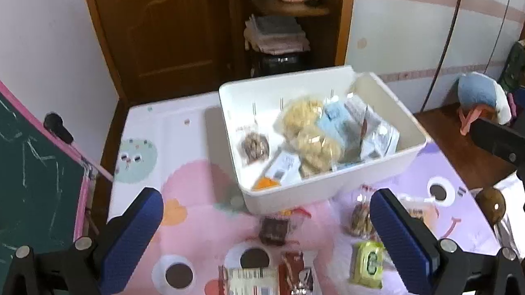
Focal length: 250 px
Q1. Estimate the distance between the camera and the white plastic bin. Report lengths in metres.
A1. 0.514

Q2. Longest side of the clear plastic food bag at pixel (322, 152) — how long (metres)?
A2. 0.082

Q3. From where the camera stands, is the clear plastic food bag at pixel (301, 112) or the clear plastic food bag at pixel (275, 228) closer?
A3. clear plastic food bag at pixel (275, 228)

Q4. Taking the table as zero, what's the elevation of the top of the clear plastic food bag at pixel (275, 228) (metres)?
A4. 0.025

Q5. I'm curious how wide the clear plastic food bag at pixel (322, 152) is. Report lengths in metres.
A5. 0.057

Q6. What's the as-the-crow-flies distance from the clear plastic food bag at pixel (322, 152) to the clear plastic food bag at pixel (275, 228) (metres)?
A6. 0.142

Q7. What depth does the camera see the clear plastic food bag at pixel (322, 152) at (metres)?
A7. 0.398

